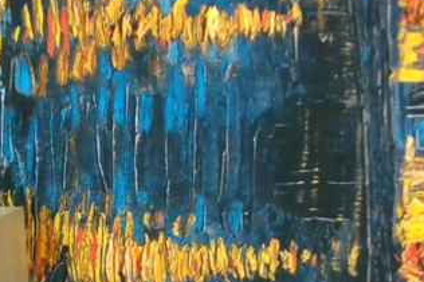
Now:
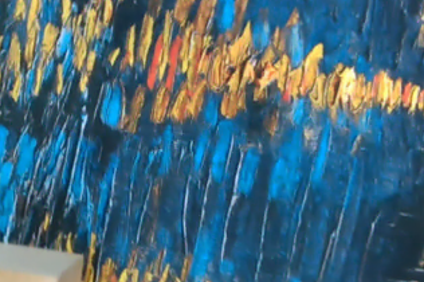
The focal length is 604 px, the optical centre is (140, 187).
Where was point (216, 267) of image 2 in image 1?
[133, 198]
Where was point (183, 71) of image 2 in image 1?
[74, 36]
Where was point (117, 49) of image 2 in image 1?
[17, 27]
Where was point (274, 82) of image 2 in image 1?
[149, 31]
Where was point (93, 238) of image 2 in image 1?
[28, 191]
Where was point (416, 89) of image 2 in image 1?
[272, 14]
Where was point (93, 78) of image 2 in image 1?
[3, 56]
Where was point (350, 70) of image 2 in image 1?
[213, 9]
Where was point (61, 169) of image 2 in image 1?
out of view
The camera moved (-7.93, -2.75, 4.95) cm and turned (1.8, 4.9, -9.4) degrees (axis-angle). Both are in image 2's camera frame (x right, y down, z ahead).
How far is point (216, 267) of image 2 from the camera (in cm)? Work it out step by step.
Same point in image 1: (133, 198)
Lens distortion: small
With the camera's turn undone = (133, 198) rotated by (-1.8, -4.9, 9.4) degrees = (78, 211)
Disparity in x = 78 - 216 = -138 px
Pixels from centre = 78 - 140 = -62 px
Depth = (focal length * move right - pixels from centre * move ahead) / disparity = (604 * (-7.93) - (-62) * 4.95) / (-138) = (-4789.72 - (-306.9)) / (-138) = -4482.82 / (-138) = 32.5 cm
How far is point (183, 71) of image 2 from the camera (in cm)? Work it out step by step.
Same point in image 1: (74, 36)
Lens distortion: small
With the camera's turn undone = (74, 36) rotated by (-1.8, -4.9, 9.4) degrees = (46, 41)
Disparity in x = 46 - 183 = -137 px
Pixels from centre = 46 - 140 = -94 px
Depth = (focal length * move right - pixels from centre * move ahead) / disparity = (604 * (-7.93) - (-94) * 4.95) / (-137) = (-4789.72 - (-465.3)) / (-137) = -4324.42 / (-137) = 31.6 cm
